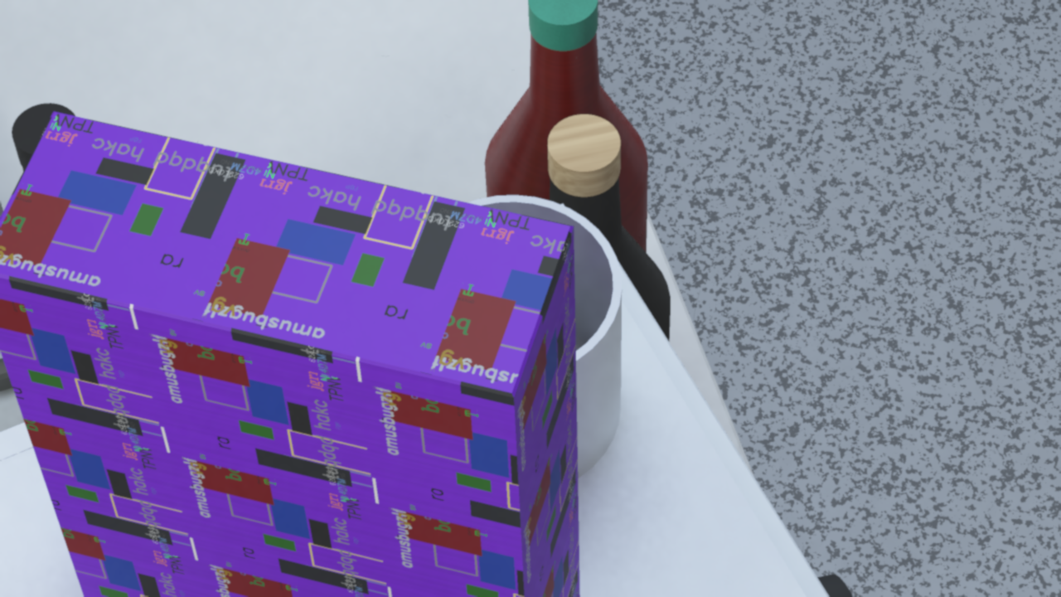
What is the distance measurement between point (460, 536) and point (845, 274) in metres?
1.48

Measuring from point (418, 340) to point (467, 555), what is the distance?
9.8 cm

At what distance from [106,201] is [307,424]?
0.281ft

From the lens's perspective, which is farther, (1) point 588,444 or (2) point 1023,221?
(2) point 1023,221

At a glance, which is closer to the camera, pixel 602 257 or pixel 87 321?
pixel 87 321

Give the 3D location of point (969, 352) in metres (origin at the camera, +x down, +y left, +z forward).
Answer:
(0.045, -0.365, 2.187)

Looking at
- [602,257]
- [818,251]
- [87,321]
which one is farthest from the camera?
[818,251]

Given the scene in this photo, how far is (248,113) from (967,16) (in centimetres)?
108.2

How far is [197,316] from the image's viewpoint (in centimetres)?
72.8

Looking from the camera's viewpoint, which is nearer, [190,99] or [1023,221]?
[190,99]

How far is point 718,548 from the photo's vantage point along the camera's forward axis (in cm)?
93.6

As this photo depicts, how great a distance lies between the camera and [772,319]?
2.21 metres

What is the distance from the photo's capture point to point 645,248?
1263 mm

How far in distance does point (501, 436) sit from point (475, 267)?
0.05 meters

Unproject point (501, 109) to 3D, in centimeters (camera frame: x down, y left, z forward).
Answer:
(-10.7, 1.7, 147.9)

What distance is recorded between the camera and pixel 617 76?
236.6cm

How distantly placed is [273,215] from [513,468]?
0.326ft

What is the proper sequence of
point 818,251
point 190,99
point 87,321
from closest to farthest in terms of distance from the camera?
point 87,321
point 190,99
point 818,251

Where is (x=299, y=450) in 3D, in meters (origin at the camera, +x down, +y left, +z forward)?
(0.045, 0.068, 0.769)

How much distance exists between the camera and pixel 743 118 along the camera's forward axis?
2335 millimetres

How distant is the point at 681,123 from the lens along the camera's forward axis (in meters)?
2.33

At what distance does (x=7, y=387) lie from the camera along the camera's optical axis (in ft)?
4.51

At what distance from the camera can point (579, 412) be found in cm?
91.8
